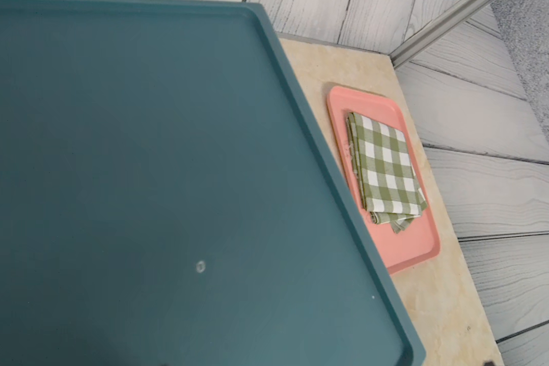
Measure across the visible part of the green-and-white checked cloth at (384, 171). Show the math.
Real size ≈ 19.6 cm
Edge pixels: (366, 116), (403, 229)
Size in the image = sqrt((403 - 366)^2 + (229 - 116)^2) = 119 px
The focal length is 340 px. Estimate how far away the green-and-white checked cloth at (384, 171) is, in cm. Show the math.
Distance = focal length * real size / size in the image = 340 * 19.6 / 119 = 56.0 cm
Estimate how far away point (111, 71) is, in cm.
12.4
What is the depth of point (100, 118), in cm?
11.6
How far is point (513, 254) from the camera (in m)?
0.725
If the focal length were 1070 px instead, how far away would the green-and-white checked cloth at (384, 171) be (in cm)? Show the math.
Distance = focal length * real size / size in the image = 1070 * 19.6 / 119 = 176.2 cm
